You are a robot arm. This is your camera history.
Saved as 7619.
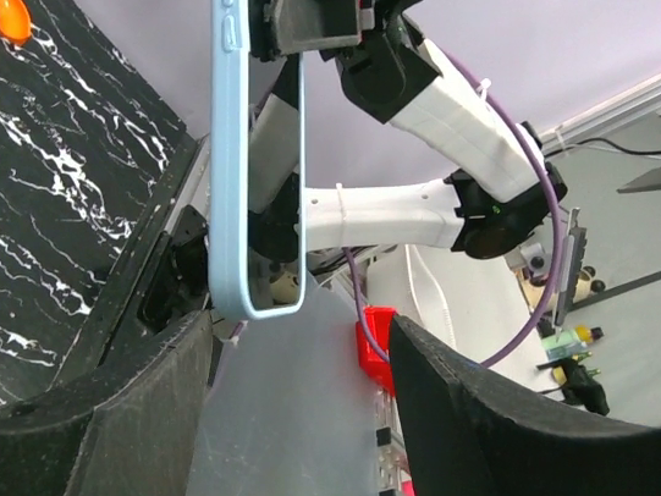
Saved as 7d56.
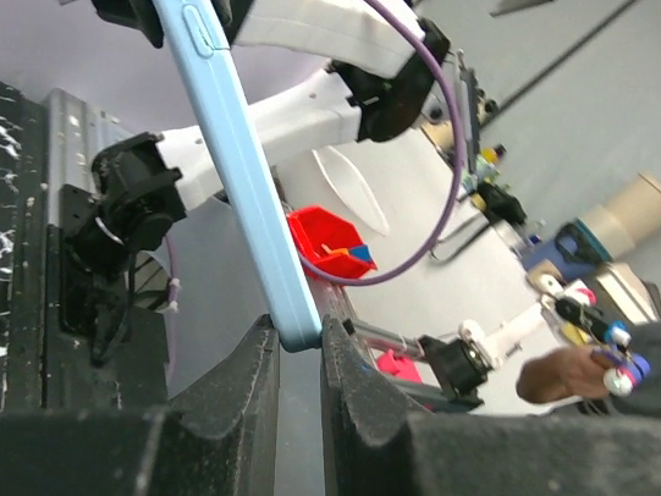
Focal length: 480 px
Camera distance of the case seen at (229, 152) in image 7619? Roughly 142 mm from the viewpoint.
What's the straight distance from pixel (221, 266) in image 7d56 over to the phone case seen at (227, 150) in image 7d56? It's about 582 mm.
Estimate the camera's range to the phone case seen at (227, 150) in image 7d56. About 118 mm.
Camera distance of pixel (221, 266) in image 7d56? 682 mm or so.
